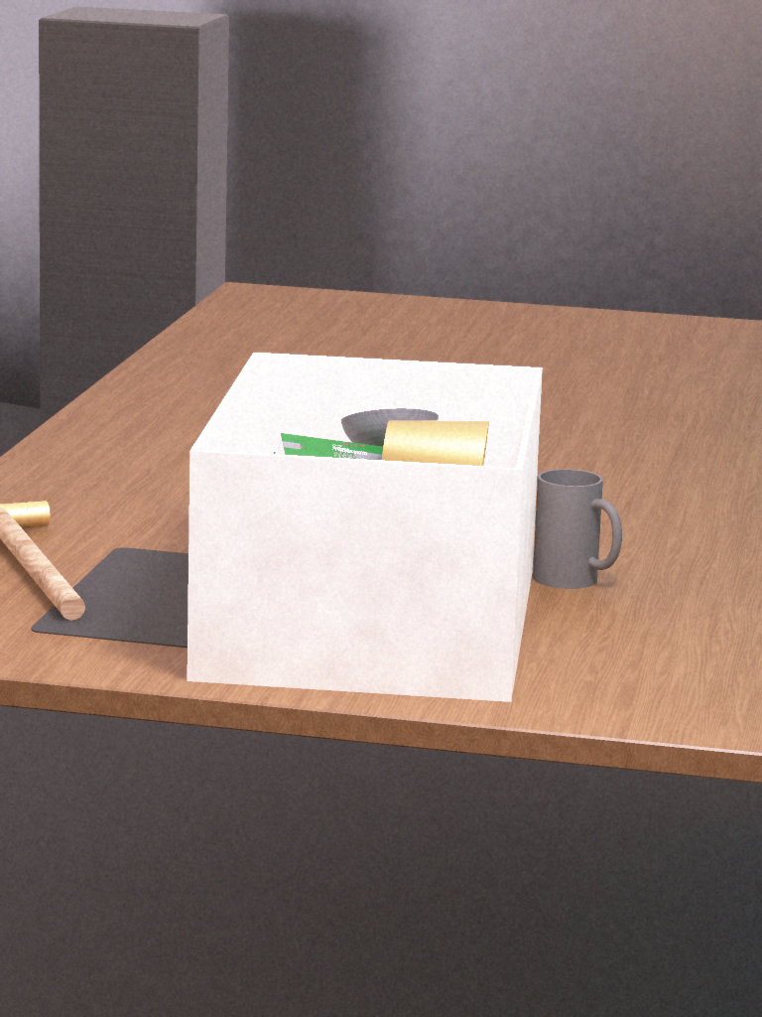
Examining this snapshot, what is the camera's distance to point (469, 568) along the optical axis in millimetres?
2524

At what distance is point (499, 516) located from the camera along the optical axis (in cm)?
250.8

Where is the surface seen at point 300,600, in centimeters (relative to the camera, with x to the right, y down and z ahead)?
(-7.4, 8.4, 254.9)

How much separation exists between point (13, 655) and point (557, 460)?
94.5 cm

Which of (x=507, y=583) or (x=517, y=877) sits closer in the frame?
(x=507, y=583)

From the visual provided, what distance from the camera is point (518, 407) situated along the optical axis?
2884 millimetres

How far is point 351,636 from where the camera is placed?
2.553 meters

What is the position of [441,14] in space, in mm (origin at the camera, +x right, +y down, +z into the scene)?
(126, -1033, 5848)

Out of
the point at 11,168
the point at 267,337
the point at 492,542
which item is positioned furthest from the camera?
the point at 11,168

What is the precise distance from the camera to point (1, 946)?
378.6 centimetres

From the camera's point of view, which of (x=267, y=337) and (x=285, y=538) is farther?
(x=267, y=337)

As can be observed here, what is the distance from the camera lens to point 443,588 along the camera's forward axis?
2.532 m

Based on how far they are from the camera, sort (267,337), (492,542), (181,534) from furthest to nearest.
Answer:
(267,337) > (181,534) > (492,542)

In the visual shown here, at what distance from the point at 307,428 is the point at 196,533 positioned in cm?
39.8

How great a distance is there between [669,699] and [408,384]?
49.8 cm

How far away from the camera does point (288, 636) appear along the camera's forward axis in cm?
255.9

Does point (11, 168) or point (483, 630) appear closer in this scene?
point (483, 630)

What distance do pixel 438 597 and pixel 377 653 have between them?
3.07 inches

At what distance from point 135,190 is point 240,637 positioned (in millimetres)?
3329

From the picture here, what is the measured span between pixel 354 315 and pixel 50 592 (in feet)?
4.699

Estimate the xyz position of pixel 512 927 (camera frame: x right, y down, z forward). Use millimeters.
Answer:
(183, 584, 3898)

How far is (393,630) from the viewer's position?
2.547 meters

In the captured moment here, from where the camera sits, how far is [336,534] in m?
2.528
